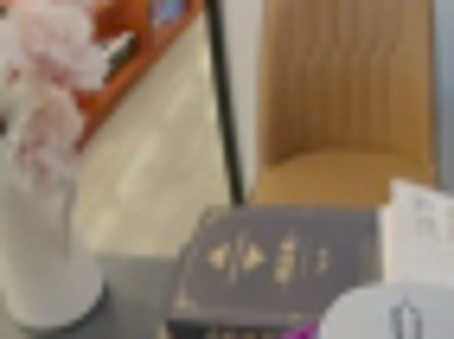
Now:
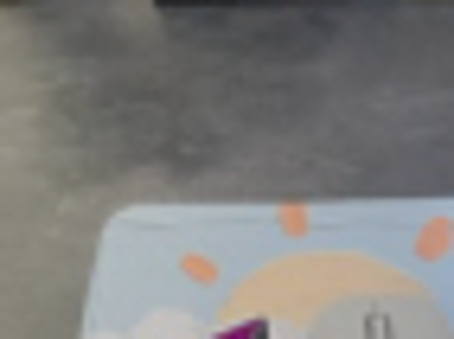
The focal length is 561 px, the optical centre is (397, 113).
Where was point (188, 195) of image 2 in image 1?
out of view
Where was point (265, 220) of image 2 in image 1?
out of view
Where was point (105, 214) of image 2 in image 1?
out of view
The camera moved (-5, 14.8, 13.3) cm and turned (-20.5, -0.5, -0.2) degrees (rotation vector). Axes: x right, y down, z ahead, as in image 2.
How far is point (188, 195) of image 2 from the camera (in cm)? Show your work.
In image 1: out of view, so can't triangulate
Estimated depth ≈ 26.5 cm
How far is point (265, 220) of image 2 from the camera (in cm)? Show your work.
In image 1: out of view, so can't triangulate
Estimated depth ≈ 25.5 cm
